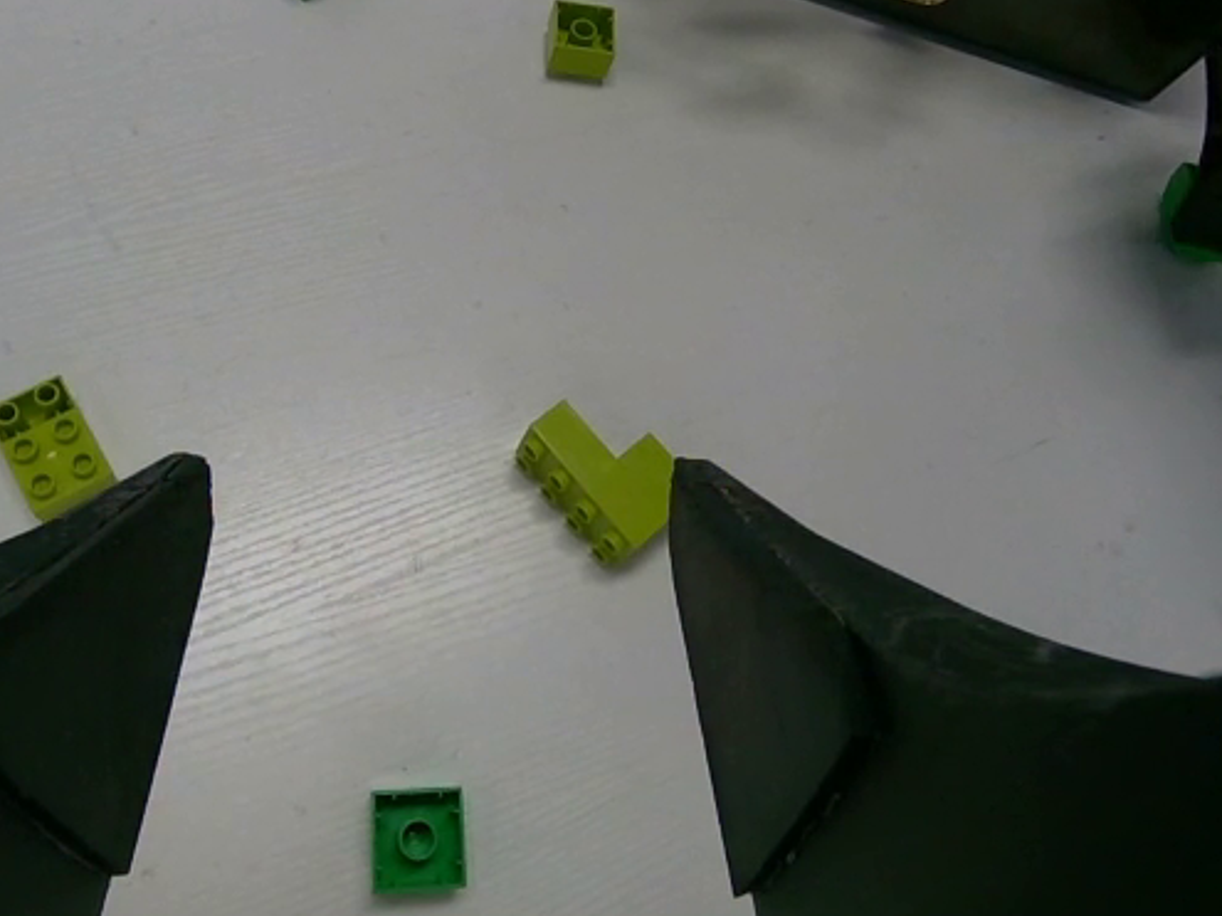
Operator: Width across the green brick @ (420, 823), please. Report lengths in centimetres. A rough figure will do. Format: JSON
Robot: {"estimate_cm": 3}
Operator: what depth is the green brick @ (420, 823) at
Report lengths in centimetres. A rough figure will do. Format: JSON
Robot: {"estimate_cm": 34}
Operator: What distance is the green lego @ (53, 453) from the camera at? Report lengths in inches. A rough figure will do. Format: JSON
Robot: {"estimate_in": 14}
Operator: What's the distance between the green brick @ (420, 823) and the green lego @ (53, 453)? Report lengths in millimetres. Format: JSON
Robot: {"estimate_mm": 191}
